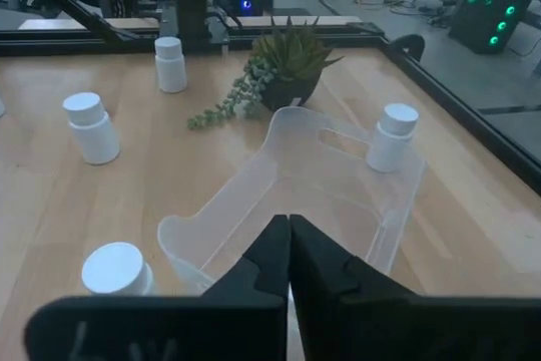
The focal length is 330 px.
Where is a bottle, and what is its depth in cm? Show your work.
Location: (396, 124)
Edges: (380, 172), (402, 104)
Span in pixels = sqrt((402 - 380)^2 + (172 - 104)^2) = 71 px
Physical span: about 7.9 cm
Distance from the camera = focal length * physical span / span in pixels = 330 * 7.9 / 71 = 36.7 cm
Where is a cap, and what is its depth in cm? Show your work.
Location: (82, 104)
Edges: (68, 115), (101, 102)
Span in pixels = sqrt((101 - 68)^2 + (115 - 102)^2) = 35 px
Physical span: about 3.4 cm
Distance from the camera = focal length * physical span / span in pixels = 330 * 3.4 / 35 = 32.1 cm
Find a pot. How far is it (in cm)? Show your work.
Location: (283, 91)
Edges: (262, 96), (312, 90)
Span in pixels = sqrt((312 - 262)^2 + (96 - 90)^2) = 50 px
Physical span: about 6.9 cm
Distance from the camera = focal length * physical span / span in pixels = 330 * 6.9 / 50 = 45.5 cm
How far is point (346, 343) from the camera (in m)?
0.057
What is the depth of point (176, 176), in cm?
35.8
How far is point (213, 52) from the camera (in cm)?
59.9
